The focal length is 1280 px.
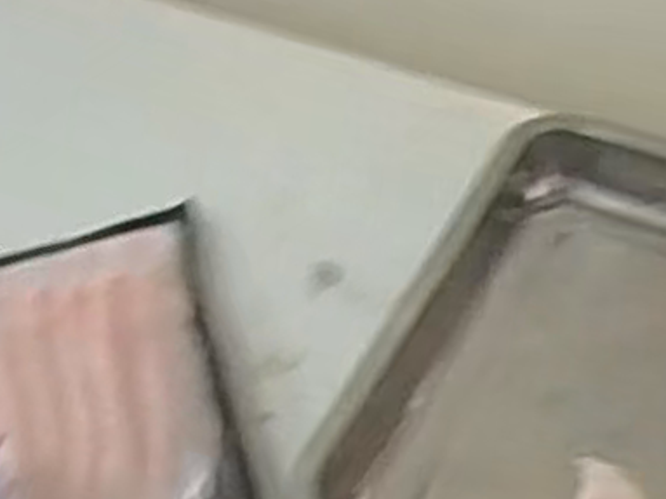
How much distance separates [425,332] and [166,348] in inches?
5.66

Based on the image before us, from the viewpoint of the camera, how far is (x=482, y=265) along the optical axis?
0.718m

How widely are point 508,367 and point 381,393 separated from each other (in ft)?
0.374

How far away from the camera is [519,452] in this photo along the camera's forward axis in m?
0.672

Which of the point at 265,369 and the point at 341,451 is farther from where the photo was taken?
the point at 265,369

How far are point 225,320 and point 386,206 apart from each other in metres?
0.137

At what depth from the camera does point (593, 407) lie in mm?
678

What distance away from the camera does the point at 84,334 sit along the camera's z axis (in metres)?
0.700

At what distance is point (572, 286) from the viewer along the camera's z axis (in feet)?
2.536

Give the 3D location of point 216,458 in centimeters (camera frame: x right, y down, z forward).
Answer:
(-6.2, 11.2, 68.7)

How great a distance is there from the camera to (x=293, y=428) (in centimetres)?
69.3

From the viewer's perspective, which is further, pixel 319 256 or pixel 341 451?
pixel 319 256

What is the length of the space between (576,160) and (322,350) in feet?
0.651

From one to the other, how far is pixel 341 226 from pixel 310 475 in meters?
0.213

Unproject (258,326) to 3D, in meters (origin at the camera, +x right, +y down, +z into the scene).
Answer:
(-0.043, 0.044, 0.740)

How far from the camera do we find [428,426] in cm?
69.2

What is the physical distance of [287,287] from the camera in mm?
766

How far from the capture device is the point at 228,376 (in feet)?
2.326

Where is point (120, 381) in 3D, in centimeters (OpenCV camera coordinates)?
(-11.4, 7.1, 69.2)

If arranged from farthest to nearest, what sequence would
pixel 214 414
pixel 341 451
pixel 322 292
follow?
1. pixel 322 292
2. pixel 214 414
3. pixel 341 451

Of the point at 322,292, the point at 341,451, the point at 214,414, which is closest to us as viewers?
the point at 341,451

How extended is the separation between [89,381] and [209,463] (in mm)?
78

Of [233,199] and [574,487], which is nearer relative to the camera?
[574,487]
